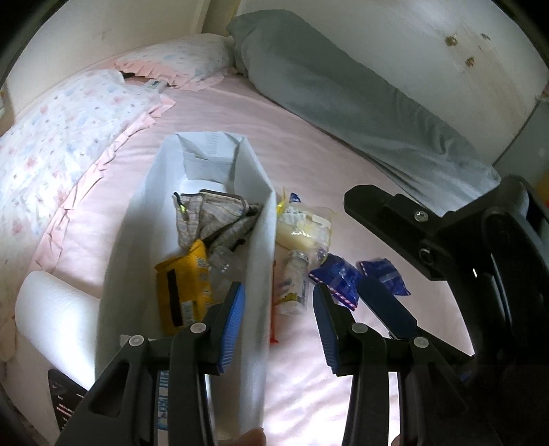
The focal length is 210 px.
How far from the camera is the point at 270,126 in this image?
45.9cm

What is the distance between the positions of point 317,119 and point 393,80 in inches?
22.82

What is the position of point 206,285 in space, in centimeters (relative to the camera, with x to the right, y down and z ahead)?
(-6.5, 4.8, 18.1)

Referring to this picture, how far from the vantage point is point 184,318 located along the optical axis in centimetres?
16.9

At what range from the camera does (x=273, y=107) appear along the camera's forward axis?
1.723 ft

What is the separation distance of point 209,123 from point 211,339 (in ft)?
1.47

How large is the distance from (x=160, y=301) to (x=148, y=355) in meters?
0.14

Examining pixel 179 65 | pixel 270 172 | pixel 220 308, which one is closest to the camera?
pixel 220 308

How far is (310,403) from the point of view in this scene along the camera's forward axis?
0.604 ft

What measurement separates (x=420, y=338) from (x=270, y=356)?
0.603ft

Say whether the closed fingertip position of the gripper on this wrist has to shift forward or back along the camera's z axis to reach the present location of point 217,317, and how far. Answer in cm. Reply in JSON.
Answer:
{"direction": "back", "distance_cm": 4.5}

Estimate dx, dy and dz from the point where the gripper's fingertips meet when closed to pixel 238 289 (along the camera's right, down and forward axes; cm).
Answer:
(-2.1, -0.5, -2.0)

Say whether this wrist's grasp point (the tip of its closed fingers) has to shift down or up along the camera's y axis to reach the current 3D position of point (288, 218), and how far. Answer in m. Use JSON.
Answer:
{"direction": "up", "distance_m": 0.054}

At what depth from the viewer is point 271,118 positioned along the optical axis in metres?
0.48

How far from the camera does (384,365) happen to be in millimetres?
53

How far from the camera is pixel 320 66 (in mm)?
463

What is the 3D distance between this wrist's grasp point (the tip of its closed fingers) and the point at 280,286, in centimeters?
11.9

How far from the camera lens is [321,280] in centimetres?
26.1

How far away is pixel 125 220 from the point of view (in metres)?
0.14

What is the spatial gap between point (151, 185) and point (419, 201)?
635 millimetres

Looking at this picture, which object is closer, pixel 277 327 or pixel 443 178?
pixel 277 327

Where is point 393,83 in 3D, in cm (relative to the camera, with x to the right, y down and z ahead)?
(52.3, -68.0, 67.2)

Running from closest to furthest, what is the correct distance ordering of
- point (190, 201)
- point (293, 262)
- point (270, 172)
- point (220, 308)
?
point (220, 308) < point (190, 201) < point (293, 262) < point (270, 172)

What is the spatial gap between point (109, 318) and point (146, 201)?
0.356 ft

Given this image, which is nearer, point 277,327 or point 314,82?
point 277,327

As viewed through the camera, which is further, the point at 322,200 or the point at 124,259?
the point at 322,200

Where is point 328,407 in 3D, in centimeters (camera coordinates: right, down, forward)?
(6.1, 20.9, 18.6)
